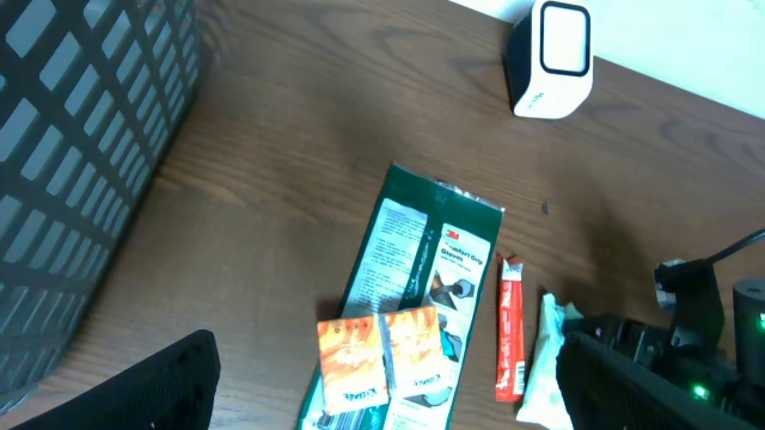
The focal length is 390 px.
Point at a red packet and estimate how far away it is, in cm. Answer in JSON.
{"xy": [510, 364], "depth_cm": 39.8}
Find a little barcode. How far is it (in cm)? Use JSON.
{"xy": [519, 386], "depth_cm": 39.7}
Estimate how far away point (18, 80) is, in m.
0.16
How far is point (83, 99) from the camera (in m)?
0.20
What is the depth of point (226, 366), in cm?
34.1
